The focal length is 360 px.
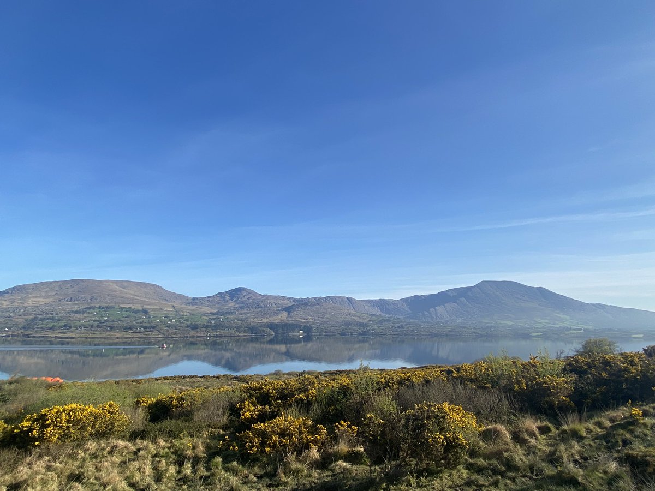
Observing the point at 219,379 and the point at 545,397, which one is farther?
the point at 219,379

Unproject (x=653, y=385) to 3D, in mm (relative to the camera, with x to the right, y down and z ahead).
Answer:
(10933, 4712, 12164)

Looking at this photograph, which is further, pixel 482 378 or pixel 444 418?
pixel 482 378

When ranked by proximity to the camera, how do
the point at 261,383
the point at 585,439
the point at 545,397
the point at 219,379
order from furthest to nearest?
1. the point at 219,379
2. the point at 261,383
3. the point at 545,397
4. the point at 585,439

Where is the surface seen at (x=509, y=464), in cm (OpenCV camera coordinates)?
(361, 435, 720)

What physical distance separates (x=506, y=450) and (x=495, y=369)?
6.83 metres

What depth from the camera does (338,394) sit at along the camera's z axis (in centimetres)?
1147

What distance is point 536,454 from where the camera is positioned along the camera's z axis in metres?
7.62

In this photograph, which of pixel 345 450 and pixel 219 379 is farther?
pixel 219 379

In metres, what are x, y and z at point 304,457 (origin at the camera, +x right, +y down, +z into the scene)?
(-0.49, 4.60, 7.87)

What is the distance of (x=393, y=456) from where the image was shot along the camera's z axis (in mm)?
7023

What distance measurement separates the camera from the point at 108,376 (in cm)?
5119

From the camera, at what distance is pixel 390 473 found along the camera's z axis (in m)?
6.78

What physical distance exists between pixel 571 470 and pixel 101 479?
8718 mm

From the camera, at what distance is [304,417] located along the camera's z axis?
985 centimetres

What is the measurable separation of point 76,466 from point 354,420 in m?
6.40

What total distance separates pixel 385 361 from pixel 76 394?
6879 cm

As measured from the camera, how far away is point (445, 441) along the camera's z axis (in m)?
6.81

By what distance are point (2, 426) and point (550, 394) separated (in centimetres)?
1497

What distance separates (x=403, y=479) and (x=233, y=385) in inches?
652

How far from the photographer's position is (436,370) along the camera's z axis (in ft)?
57.8

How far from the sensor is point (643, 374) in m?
12.8

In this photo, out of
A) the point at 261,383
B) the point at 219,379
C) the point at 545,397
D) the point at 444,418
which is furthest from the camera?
the point at 219,379
